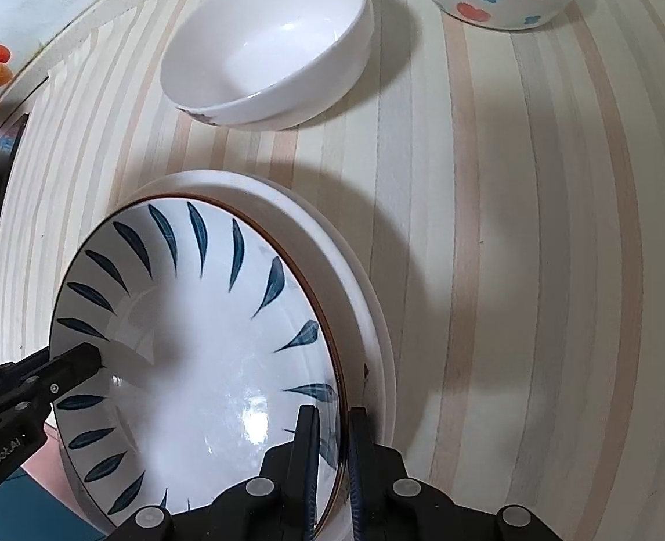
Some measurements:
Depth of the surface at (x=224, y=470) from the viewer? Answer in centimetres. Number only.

15.0

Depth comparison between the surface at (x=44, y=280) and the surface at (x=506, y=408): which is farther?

surface at (x=44, y=280)

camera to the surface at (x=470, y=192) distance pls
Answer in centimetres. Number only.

16.3

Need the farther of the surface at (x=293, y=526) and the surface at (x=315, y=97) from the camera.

surface at (x=315, y=97)

